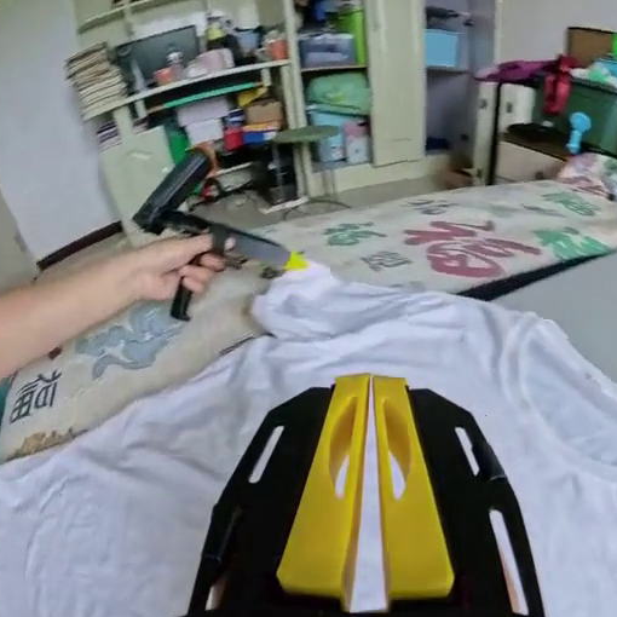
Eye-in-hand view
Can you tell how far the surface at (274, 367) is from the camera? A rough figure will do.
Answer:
0.7 meters
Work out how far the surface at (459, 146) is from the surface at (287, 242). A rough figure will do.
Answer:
4.4 meters
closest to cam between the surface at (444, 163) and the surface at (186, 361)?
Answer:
the surface at (186, 361)
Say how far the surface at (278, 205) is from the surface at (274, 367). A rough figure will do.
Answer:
3.8 meters
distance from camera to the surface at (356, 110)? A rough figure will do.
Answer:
3.9 meters
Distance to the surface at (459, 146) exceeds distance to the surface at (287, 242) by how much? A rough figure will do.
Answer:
3.2 meters
